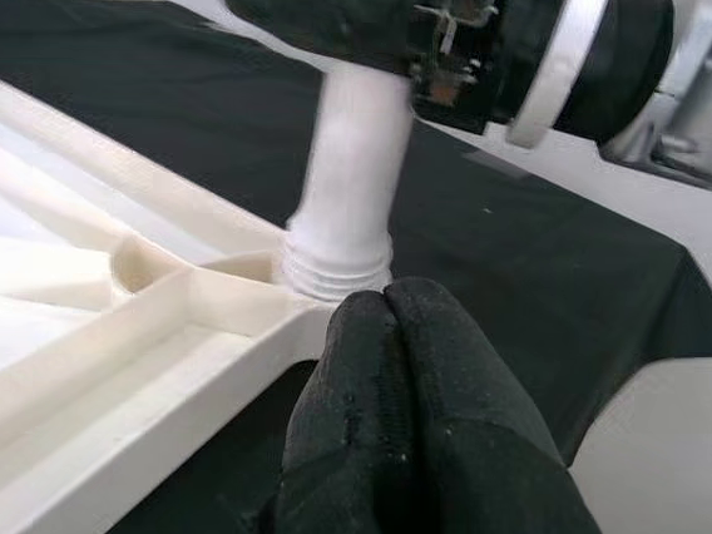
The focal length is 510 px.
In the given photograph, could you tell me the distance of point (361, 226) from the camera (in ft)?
0.74

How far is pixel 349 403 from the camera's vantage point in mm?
64

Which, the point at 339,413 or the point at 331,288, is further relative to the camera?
the point at 331,288

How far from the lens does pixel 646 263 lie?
44.3cm

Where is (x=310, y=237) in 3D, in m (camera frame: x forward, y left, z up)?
(0.233, 0.021, 0.013)

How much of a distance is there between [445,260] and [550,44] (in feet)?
0.77

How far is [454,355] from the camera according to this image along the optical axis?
0.07 meters

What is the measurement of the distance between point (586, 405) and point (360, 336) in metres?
0.26

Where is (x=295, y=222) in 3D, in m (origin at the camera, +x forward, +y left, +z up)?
(0.244, 0.029, 0.021)

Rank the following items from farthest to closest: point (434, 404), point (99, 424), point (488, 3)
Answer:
point (99, 424)
point (488, 3)
point (434, 404)

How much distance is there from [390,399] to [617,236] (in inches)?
18.81

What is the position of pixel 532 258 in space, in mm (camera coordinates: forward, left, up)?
(404, -140, 6)

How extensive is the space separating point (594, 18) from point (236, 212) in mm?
185

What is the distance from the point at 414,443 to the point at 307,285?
18.1 cm

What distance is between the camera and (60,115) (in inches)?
13.92

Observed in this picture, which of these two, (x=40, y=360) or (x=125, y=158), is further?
(x=125, y=158)

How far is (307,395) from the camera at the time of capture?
0.238ft

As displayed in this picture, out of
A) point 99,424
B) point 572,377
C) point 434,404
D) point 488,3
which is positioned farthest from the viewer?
point 572,377

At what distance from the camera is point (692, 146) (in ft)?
0.52

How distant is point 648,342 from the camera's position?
365 mm

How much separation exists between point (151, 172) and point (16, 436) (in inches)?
6.47

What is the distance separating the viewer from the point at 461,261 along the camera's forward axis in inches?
14.83

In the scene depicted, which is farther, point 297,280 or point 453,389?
point 297,280
